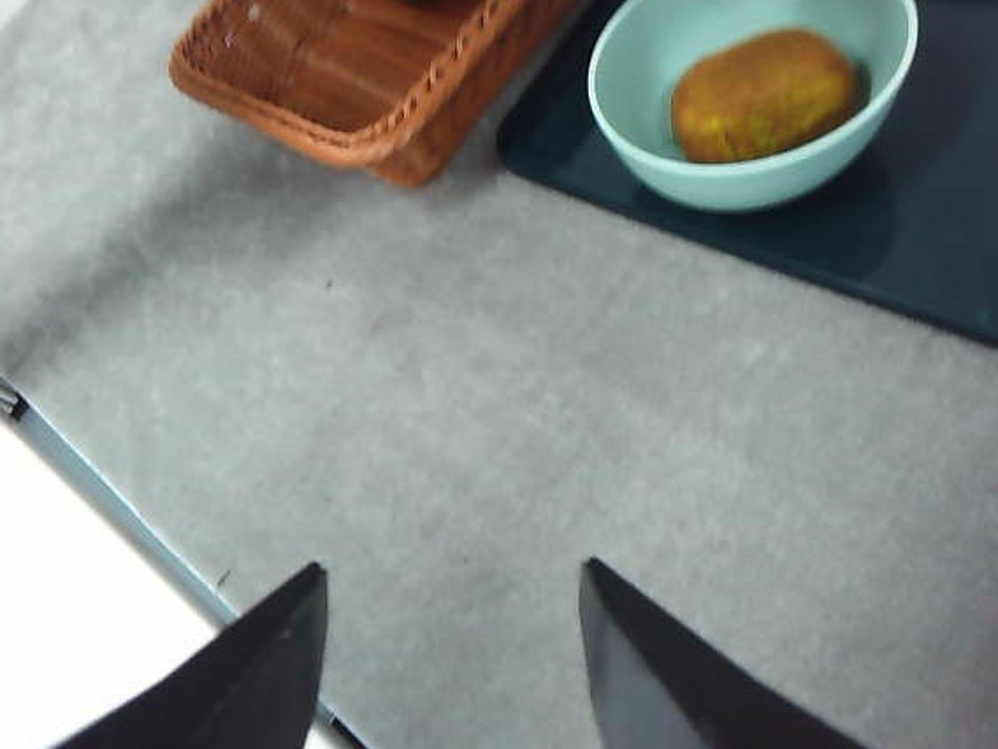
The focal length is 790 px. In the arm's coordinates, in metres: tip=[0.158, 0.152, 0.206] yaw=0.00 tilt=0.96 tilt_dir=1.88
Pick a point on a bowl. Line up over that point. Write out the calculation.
Bowl: at (679, 20)
Going straight down, the gripper lands at: (668, 736)
Gap right in the image ≈ 0.051 m
Gap up in the image ≈ 0.282 m
Image right, in the arm's axes = (cos(yaw), sin(yaw)) = (cos(0.00), sin(0.00)) = (1.000, 0.000)
Image up, in the arm's axes = (-sin(yaw), cos(yaw)) = (0.000, 1.000)
Move = gap right × image right + gap up × image up = 0.051 × (1.000, 0.000) + 0.282 × (0.000, 1.000) = (0.051, 0.282) m
Target = tip + move = (0.158, 0.152) + (0.051, 0.282) = (0.209, 0.434) m
Distance to move = √(0.051² + 0.282²) = 0.287 m
Lined up before the move (within 0.02 m)? 0.287 ≥ 0.02, so no
